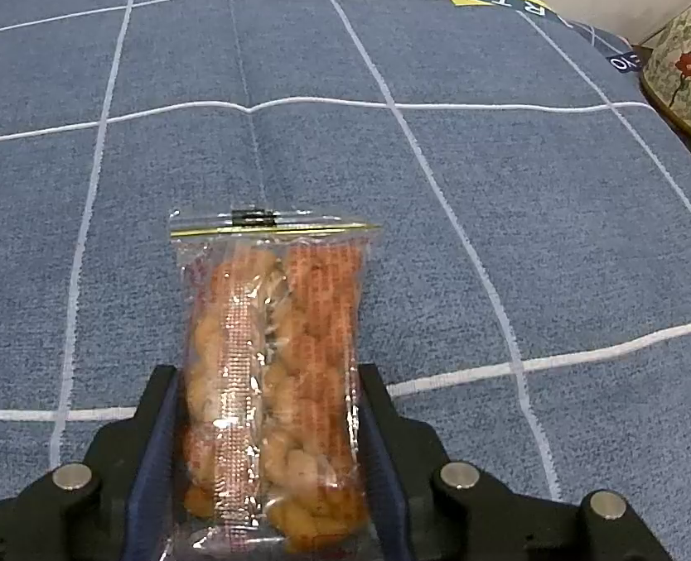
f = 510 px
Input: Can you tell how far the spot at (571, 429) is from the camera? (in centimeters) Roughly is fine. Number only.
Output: 13
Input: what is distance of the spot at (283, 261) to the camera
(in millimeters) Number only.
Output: 121
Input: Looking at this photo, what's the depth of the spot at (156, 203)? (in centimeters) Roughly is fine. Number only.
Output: 16
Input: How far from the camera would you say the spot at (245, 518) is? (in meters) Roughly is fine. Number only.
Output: 0.09
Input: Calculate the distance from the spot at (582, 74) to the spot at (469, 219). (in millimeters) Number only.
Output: 153
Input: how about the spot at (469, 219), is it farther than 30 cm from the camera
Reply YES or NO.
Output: NO
